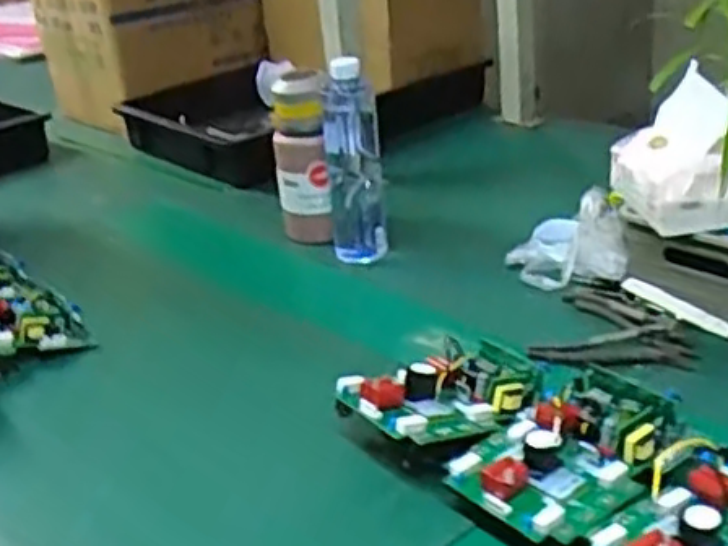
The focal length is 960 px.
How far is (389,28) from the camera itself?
1558mm

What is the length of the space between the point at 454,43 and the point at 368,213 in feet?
2.178

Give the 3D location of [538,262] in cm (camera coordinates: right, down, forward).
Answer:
(19.3, -1.2, 106.3)

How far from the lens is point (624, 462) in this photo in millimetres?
697

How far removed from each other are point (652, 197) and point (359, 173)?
1.164 feet

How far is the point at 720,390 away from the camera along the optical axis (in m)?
0.834

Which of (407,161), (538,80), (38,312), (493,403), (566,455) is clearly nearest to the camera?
(566,455)

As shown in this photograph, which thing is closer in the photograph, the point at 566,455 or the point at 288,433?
the point at 566,455

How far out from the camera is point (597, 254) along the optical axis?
1020 millimetres

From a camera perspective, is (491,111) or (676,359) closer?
(676,359)

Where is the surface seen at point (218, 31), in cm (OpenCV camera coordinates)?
(-28.1, -46.7, 185.2)

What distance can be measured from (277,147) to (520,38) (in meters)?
0.553

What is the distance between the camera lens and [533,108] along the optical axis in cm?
158.2

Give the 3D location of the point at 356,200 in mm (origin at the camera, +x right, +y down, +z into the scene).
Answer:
(-9, -84, 1119)

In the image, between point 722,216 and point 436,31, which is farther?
point 436,31

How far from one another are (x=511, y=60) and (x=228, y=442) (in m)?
0.932

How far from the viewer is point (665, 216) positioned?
2.970 feet

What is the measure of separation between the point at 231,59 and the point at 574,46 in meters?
0.666

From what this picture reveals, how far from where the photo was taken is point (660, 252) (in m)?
0.939

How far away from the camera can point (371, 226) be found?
45.08 inches

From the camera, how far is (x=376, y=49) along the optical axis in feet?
5.128

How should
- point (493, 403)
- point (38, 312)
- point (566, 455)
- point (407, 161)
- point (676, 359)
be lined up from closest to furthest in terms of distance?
point (566, 455), point (493, 403), point (676, 359), point (38, 312), point (407, 161)

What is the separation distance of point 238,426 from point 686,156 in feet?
1.607
